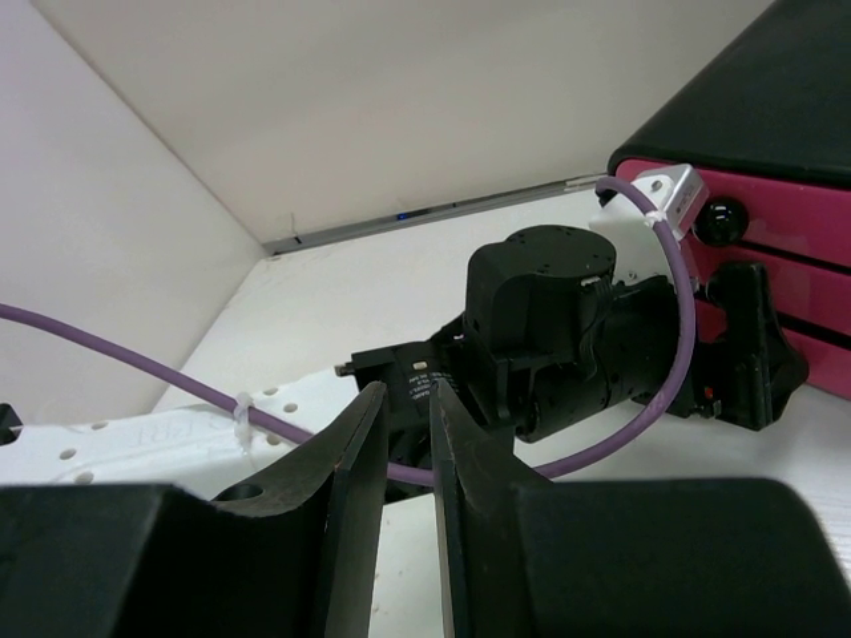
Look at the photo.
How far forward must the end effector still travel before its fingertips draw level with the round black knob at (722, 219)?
Around 15.8 cm forward.
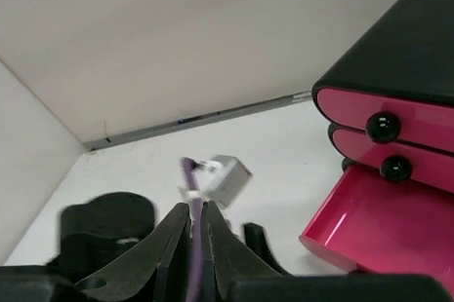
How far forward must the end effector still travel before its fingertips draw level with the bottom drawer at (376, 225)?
Around 14.3 cm forward.
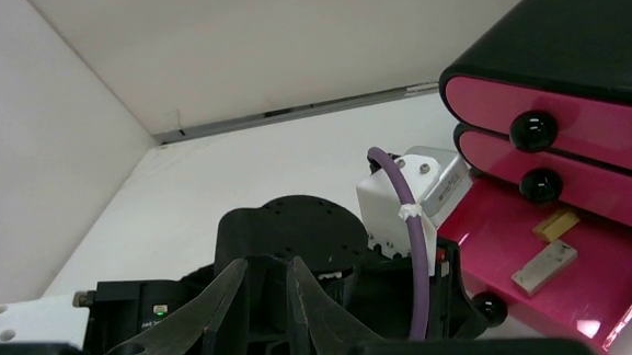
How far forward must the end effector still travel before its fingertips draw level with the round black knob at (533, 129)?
Around 15.4 cm forward.
